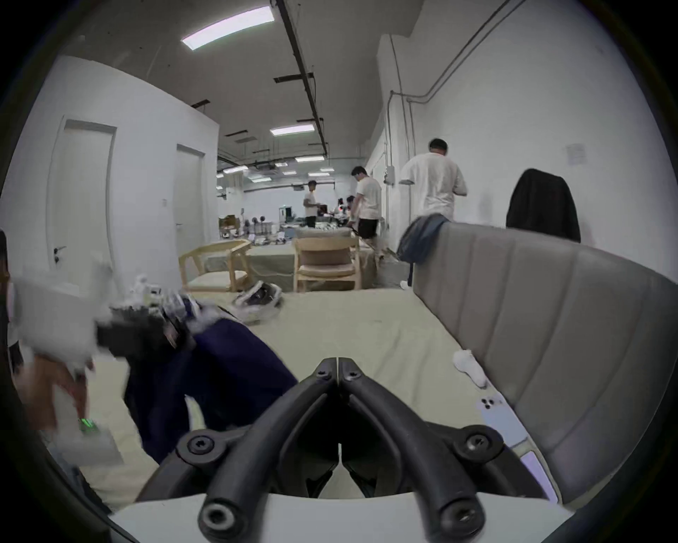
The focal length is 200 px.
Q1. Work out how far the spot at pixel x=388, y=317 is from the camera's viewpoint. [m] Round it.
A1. ~0.76 metres

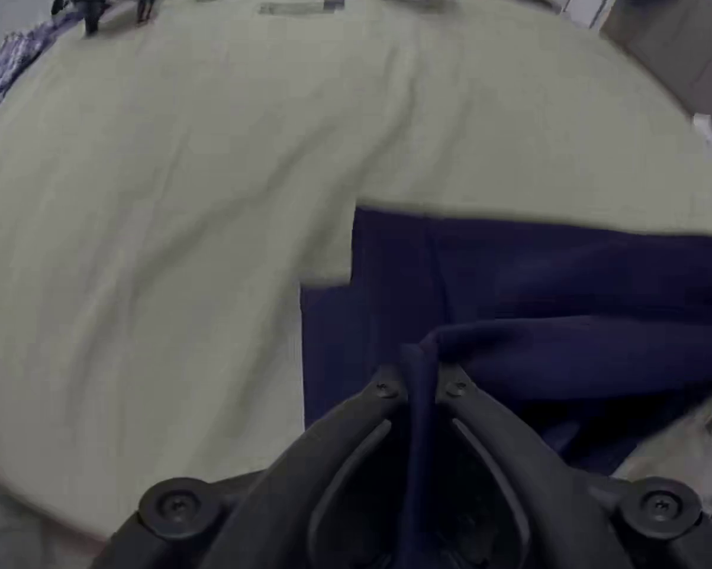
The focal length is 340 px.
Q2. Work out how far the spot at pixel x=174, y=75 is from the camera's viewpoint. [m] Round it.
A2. ~0.34 metres

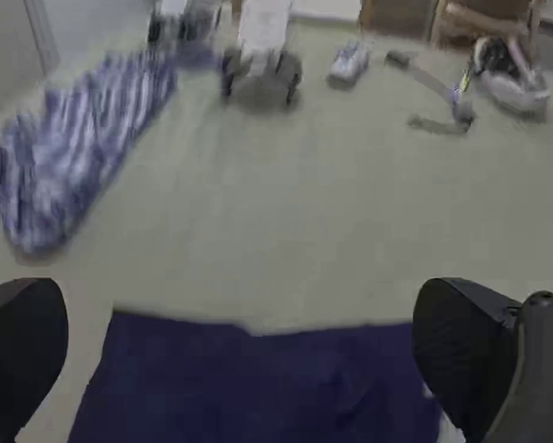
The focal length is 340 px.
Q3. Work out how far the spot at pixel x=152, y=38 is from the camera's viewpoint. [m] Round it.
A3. ~0.80 metres

